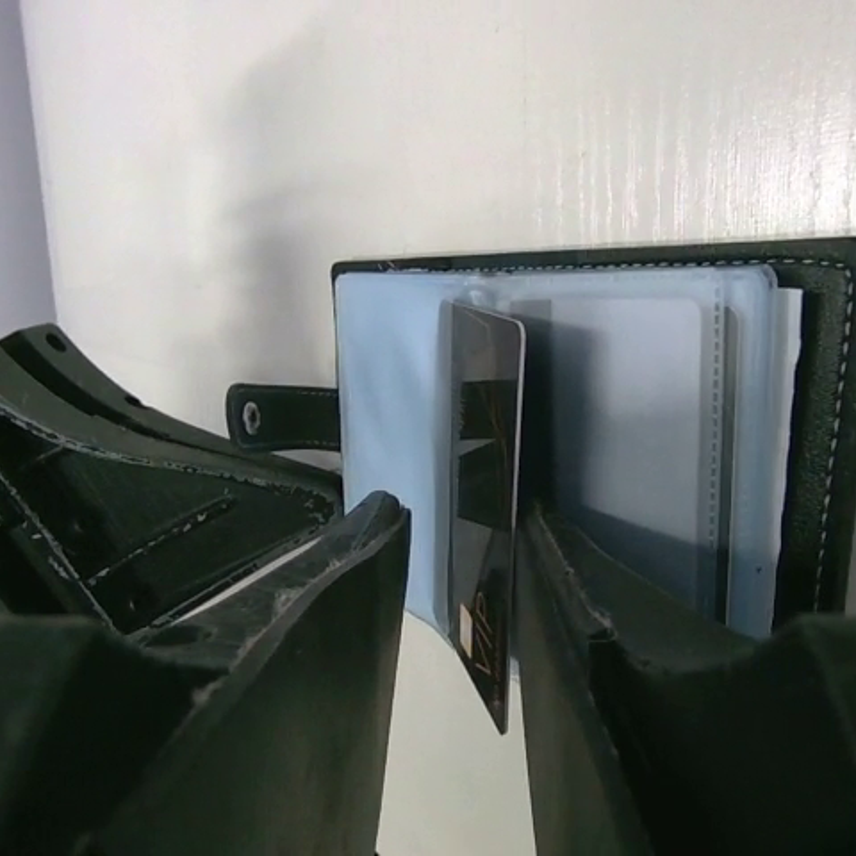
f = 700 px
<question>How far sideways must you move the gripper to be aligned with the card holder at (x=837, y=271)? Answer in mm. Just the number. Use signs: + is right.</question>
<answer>58</answer>
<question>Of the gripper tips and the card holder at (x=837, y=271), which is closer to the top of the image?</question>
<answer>The card holder at (x=837, y=271).</answer>
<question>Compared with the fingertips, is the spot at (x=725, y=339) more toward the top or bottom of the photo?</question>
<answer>Top.</answer>
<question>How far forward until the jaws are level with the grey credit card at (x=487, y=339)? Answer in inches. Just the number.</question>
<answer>0.8</answer>
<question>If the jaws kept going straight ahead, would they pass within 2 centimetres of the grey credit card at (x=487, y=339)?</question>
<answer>No.</answer>
